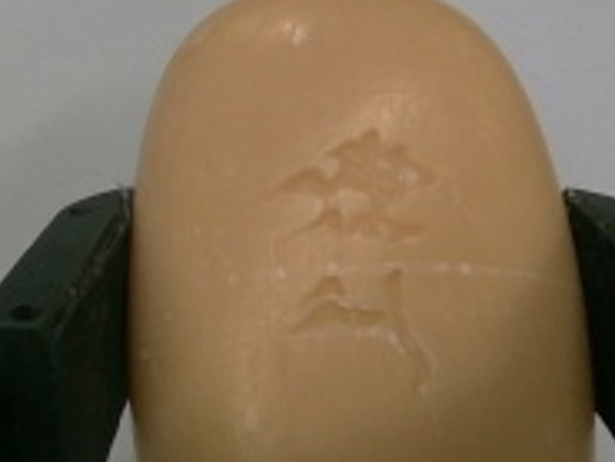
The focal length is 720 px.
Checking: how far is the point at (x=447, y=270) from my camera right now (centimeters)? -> 8 cm.
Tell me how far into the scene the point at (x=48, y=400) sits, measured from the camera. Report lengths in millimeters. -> It's roughly 67 mm from the lens.
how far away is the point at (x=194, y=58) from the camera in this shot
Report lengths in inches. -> Somewhere near 4 in.
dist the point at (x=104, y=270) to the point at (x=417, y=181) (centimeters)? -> It comes to 4 cm.
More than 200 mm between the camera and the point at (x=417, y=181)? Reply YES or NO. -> NO
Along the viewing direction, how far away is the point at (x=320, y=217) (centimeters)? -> 8 cm.
